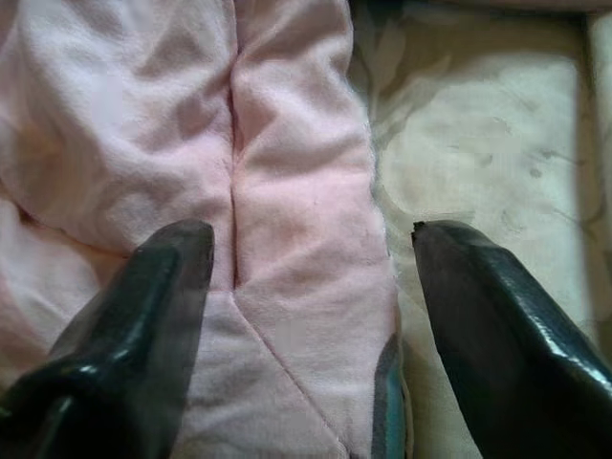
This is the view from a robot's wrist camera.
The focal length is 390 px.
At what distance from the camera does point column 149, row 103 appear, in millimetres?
about 98 mm

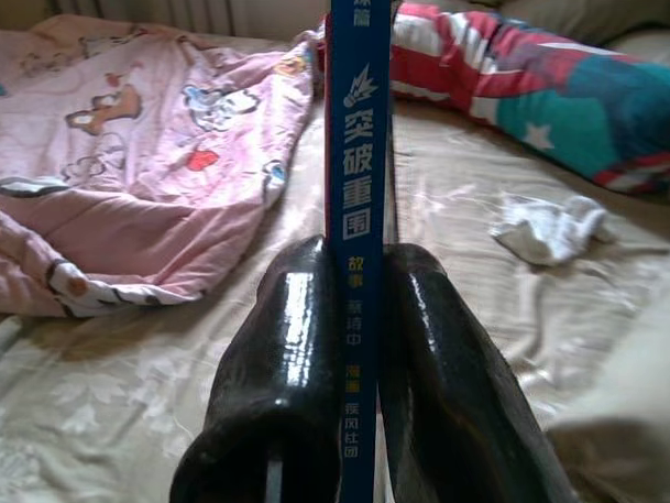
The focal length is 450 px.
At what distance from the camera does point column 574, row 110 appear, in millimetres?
about 761 mm

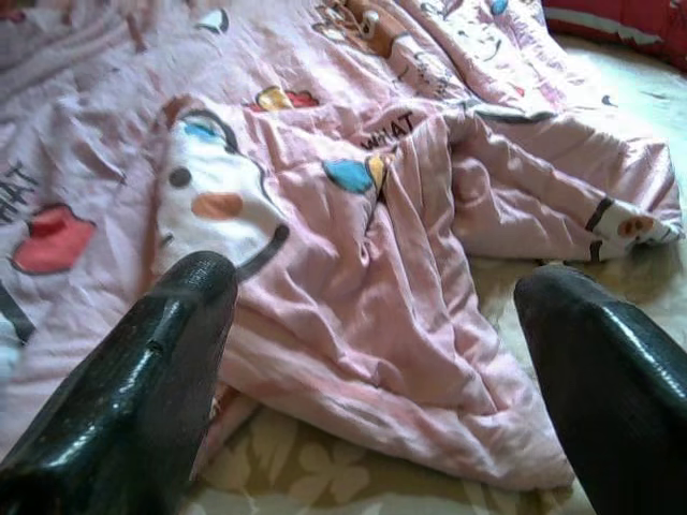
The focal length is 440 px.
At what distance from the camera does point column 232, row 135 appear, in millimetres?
about 363 mm

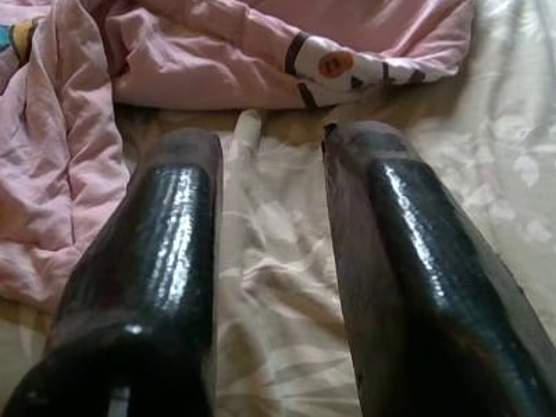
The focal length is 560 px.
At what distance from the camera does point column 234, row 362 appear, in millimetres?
about 387 mm

